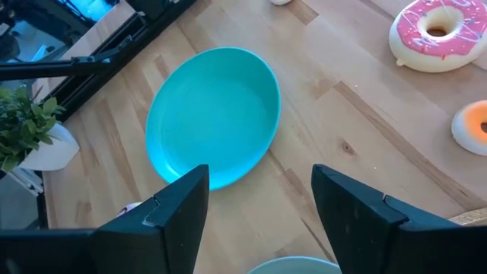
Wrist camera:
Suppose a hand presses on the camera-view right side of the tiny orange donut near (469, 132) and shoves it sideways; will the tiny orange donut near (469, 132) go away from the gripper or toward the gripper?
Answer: toward the gripper
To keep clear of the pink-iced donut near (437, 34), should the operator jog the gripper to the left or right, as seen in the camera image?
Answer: left
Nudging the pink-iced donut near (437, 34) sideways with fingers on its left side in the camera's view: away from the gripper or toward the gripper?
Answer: away from the gripper
